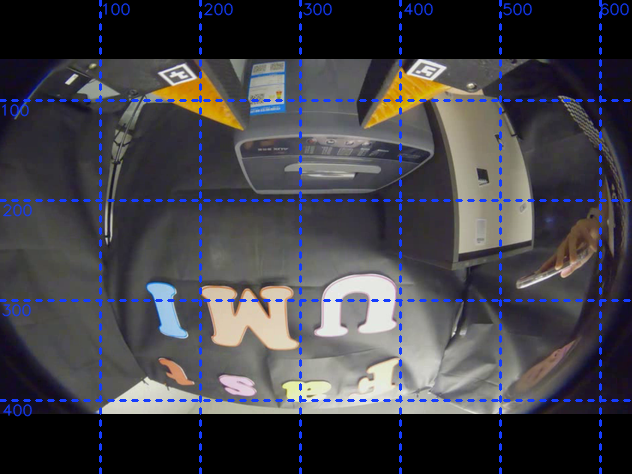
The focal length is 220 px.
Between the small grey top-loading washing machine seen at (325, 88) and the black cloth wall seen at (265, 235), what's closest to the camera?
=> small grey top-loading washing machine
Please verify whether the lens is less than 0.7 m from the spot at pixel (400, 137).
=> yes
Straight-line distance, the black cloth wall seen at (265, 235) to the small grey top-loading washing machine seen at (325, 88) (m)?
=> 0.553
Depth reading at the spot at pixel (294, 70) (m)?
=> 0.262
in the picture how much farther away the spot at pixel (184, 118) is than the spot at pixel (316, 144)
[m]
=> 0.344
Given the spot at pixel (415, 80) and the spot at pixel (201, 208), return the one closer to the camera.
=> spot at pixel (415, 80)
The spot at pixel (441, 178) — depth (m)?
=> 0.381
